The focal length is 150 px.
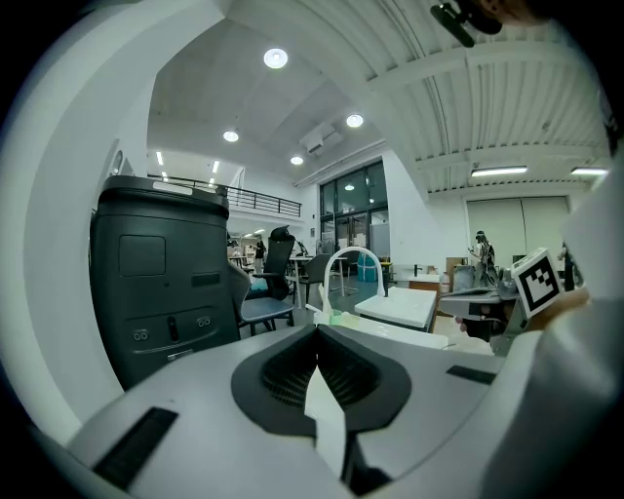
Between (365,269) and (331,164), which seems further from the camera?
(331,164)

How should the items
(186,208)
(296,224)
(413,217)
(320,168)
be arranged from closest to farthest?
(186,208) → (413,217) → (320,168) → (296,224)

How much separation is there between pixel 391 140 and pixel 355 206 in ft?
12.871

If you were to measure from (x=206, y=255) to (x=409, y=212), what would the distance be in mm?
4855

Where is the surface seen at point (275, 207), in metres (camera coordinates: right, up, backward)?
(-1.726, 2.044, -6.375)

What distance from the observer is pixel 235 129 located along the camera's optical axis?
12.662ft

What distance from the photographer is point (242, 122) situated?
364.8 cm

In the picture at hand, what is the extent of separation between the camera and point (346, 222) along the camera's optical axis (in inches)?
225.35

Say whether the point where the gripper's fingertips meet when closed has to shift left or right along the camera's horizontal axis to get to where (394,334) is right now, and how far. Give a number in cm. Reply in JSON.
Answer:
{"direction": "right", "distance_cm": 30.7}

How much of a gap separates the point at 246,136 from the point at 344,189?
4365mm

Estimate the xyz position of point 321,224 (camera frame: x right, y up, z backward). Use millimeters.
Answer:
(347, 1258, -6614)

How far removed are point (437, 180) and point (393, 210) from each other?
1573mm

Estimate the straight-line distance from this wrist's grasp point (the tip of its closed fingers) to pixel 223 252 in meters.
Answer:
0.613

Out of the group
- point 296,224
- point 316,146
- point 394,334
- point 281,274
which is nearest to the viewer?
point 394,334

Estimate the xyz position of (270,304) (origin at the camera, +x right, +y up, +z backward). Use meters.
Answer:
(-0.324, -0.396, -1.050)

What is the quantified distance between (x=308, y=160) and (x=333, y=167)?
1237mm

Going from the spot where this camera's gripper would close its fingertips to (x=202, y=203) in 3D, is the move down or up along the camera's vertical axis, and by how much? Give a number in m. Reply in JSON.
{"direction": "up", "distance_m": 0.229}

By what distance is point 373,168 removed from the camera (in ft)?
15.858

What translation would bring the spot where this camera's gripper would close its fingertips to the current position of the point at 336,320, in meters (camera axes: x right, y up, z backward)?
(0.079, -0.204, -0.412)

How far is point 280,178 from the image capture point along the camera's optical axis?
6.456 metres

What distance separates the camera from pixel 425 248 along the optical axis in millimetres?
3619

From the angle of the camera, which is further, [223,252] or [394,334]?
[223,252]

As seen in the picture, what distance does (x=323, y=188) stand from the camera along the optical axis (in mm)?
6538

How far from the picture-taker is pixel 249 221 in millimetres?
5648

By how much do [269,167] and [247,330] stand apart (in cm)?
645.1

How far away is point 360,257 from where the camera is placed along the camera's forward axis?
4243 millimetres

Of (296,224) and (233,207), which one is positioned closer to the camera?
(233,207)
